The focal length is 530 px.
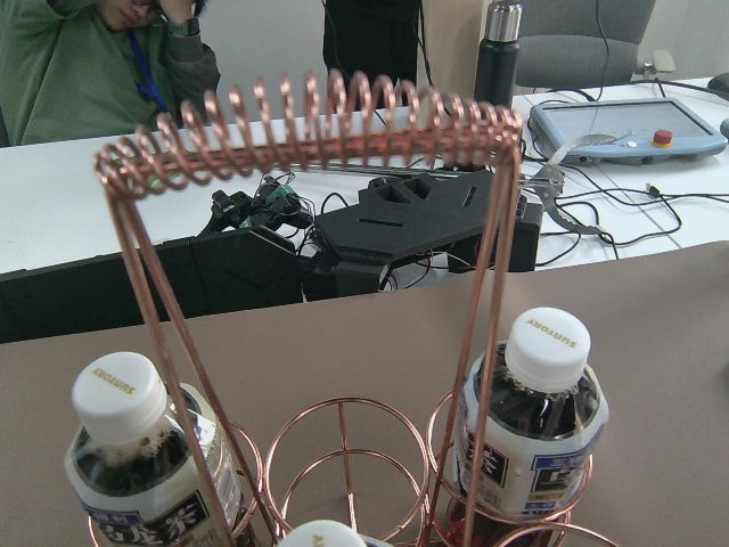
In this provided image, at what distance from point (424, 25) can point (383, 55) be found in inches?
14.76

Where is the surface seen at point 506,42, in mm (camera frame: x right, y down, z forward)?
(239, -395, 895)

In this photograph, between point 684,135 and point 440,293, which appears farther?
point 684,135

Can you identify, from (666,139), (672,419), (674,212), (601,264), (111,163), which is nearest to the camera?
(111,163)

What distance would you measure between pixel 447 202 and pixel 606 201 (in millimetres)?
367

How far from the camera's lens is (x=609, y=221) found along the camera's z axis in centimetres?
80.9

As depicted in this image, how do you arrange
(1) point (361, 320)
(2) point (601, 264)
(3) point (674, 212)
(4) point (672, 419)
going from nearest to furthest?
(4) point (672, 419) → (1) point (361, 320) → (2) point (601, 264) → (3) point (674, 212)

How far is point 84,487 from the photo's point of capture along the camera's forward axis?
0.207 m

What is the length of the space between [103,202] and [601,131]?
0.892 metres

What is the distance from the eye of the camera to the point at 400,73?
1349 millimetres

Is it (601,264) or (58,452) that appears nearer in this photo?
(58,452)

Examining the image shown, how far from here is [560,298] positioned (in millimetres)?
533

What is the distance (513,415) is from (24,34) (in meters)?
1.229

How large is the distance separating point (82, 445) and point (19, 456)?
26.7 cm

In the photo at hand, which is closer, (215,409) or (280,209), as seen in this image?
(215,409)

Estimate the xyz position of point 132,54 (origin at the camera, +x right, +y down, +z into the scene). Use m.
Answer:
(-0.505, -0.483, 1.149)

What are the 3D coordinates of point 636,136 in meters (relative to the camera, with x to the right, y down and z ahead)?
(0.484, -0.251, 0.945)

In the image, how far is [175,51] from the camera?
1.162m

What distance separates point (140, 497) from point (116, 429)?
3.2 centimetres

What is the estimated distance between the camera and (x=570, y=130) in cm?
97.8

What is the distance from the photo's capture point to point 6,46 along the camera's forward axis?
1.058 m

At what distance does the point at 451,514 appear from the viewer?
315mm

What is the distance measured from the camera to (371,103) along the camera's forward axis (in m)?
0.124
